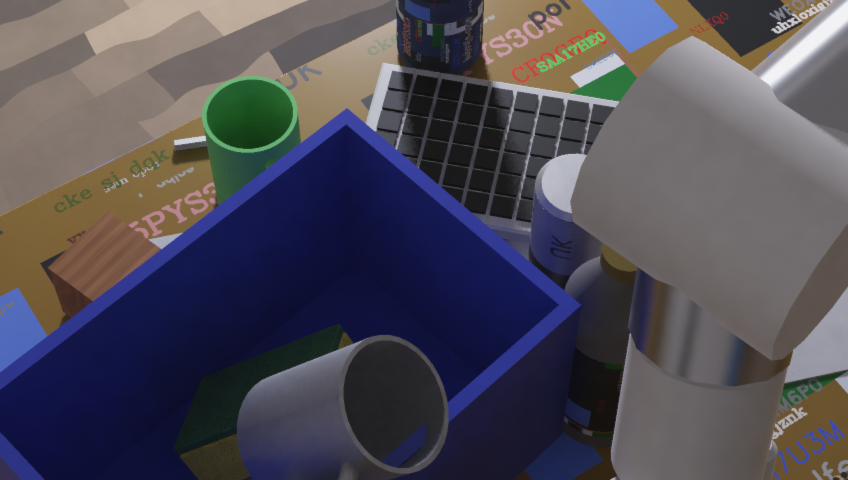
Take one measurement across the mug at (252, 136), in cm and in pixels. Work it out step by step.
Actual size ≈ 6.3 cm
Opposite edges: (207, 144), (299, 128)
Size in pixels = sqrt((299 - 207)^2 + (144 - 128)^2) = 93 px
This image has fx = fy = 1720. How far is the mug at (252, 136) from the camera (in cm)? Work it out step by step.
Distance from the camera = focal length * actual size / size in pixels = 1720 * 6.3 / 93 = 116.5 cm
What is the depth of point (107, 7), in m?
2.18
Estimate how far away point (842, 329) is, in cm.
118.4
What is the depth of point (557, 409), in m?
1.10
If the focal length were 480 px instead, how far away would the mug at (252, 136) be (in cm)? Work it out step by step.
Distance from the camera = focal length * actual size / size in pixels = 480 * 6.3 / 93 = 32.5 cm
